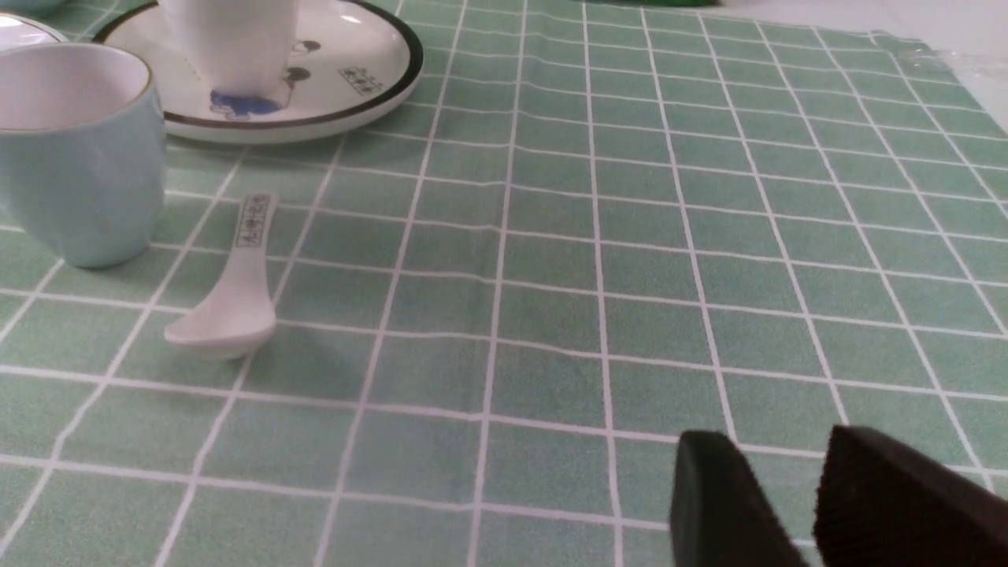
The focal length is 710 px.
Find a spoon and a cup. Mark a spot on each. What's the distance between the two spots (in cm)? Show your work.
Spoon: pixel (229, 325), depth ~ 27.0 cm
Cup: pixel (57, 132), depth ~ 25.3 cm
Gap across the image ~ 8.7 cm
Depth gap = 27.0 - 25.3 = 1.7 cm
Distance = sqrt(gap across the image**2 + depth gap**2) = sqrt(8.7**2 + 1.7**2) = 8.9 cm
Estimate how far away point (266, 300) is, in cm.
29.2
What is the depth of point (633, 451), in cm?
26.6
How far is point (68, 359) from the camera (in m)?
0.274
